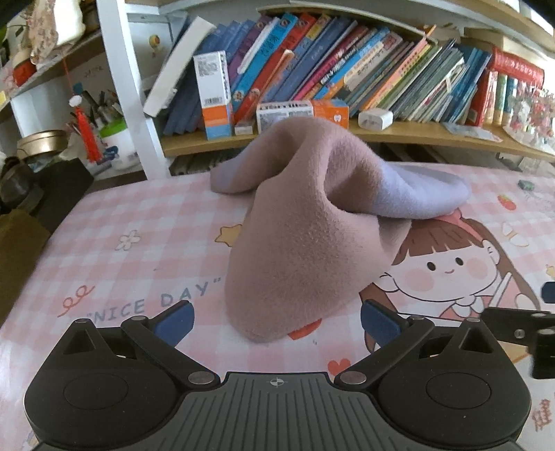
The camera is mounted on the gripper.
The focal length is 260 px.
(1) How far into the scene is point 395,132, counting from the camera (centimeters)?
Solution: 37.4
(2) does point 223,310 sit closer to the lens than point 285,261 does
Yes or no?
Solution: No
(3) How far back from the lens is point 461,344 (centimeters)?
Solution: 6.5
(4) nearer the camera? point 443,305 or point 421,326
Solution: point 421,326
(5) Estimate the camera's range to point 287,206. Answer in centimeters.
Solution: 15.4
